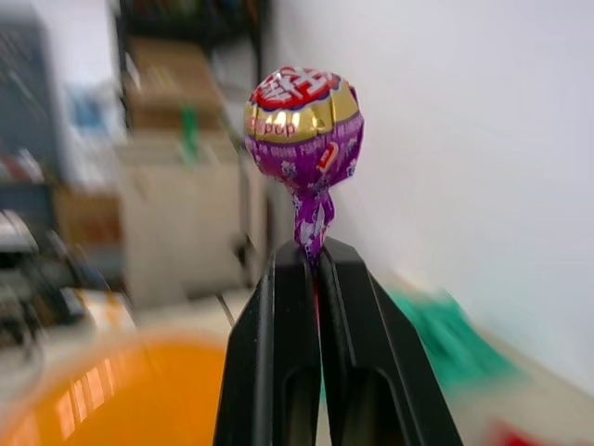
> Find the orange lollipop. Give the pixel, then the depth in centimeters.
not visible
